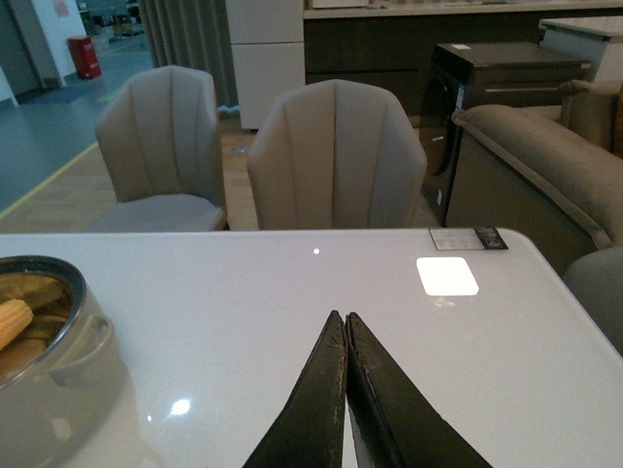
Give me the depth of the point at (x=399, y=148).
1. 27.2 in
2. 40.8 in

2

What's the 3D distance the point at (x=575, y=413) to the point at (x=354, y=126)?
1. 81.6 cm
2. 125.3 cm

1

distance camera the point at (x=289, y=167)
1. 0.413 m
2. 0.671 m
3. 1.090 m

3

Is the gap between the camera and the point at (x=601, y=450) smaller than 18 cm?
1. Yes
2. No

2

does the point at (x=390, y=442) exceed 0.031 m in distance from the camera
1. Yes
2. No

1

